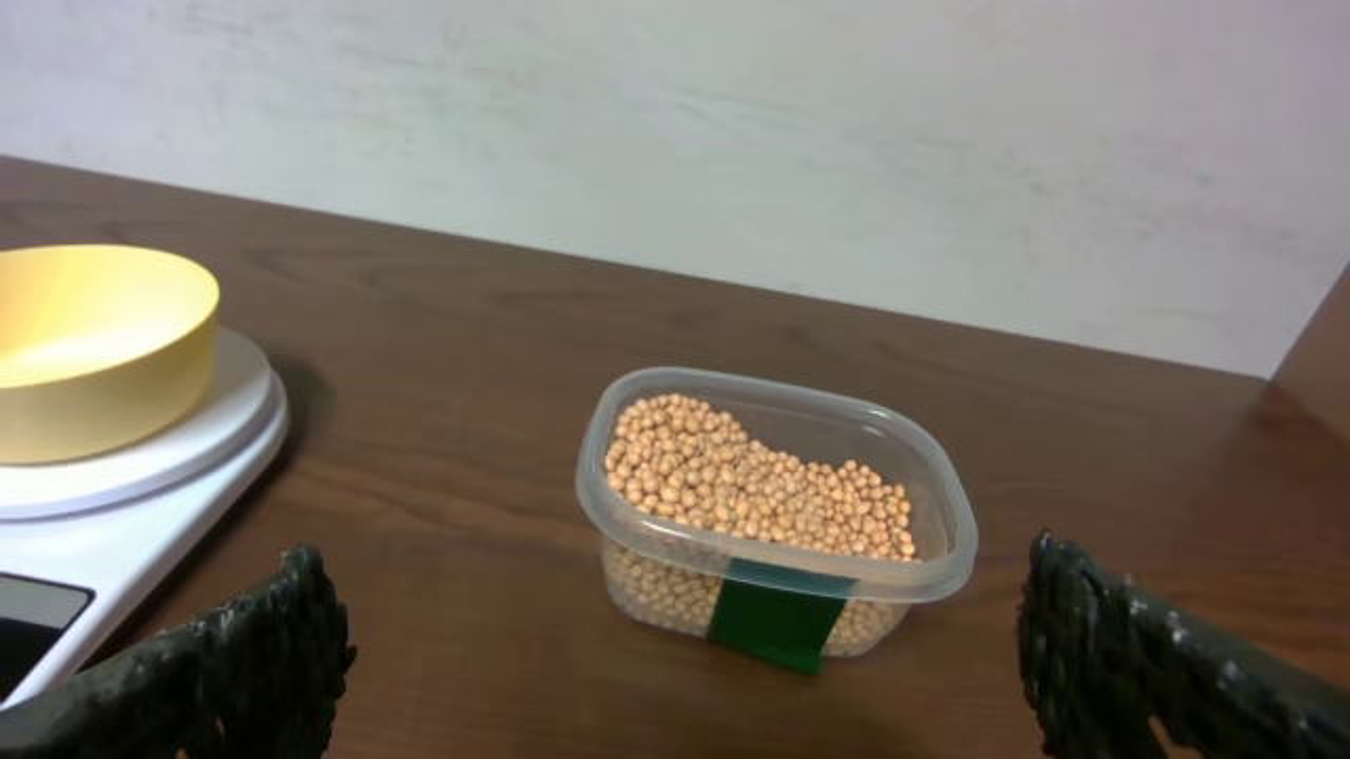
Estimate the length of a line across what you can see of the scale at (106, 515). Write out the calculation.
True span ≈ 5.9 cm
Opposite edges: (60, 462), (172, 568)
Span in the image = √((172 − 60)² + (568 − 462)²) = 154 px
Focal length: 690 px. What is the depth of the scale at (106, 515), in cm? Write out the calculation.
Distance from the camera = focal length × true span ÷ span in the image = 690 × 5.9 ÷ 154 = 26.4 cm
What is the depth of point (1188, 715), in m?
0.061
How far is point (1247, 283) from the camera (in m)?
0.609
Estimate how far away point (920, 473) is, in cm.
31.0
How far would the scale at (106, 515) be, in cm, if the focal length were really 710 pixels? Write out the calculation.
Distance from the camera = focal length × true span ÷ span in the image = 710 × 5.9 ÷ 154 = 27.2 cm
